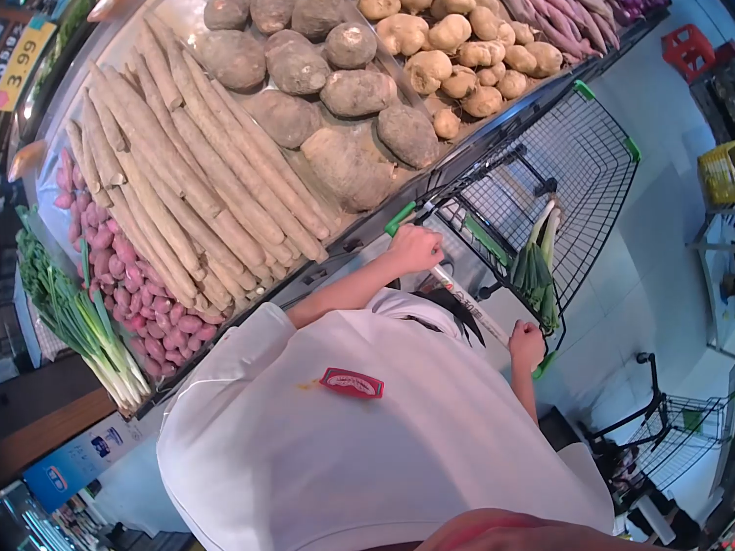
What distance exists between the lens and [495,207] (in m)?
1.107

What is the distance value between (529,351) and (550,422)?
5.490ft

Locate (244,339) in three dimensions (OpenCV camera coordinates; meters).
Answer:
(-0.128, 0.067, 0.291)

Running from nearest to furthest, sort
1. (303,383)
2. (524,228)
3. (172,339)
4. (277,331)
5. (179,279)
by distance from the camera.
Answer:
(303,383), (277,331), (179,279), (172,339), (524,228)

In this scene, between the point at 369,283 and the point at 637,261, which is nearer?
the point at 369,283

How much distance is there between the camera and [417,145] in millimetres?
579

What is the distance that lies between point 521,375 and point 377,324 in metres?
0.379

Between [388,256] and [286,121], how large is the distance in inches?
12.95

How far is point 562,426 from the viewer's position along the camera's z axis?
163.3 cm

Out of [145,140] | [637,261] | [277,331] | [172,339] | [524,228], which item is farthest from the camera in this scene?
[637,261]

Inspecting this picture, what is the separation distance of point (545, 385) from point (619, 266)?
36.49 inches

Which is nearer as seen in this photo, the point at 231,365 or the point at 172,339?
the point at 231,365

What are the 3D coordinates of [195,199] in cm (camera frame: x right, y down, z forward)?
(-30.7, -13.2, 46.0)

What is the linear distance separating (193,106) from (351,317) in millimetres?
508

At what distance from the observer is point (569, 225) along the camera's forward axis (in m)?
0.956

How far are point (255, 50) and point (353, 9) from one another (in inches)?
8.59

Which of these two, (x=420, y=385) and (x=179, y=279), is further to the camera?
(x=179, y=279)

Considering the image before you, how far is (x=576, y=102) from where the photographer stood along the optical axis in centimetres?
77.5

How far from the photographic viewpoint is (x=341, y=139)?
54.9cm

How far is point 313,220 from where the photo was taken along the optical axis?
61.0cm

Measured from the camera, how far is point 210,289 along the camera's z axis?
2.027 feet

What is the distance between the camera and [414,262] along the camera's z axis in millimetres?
575

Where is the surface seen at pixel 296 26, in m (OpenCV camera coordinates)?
(-0.153, -0.505, 0.445)
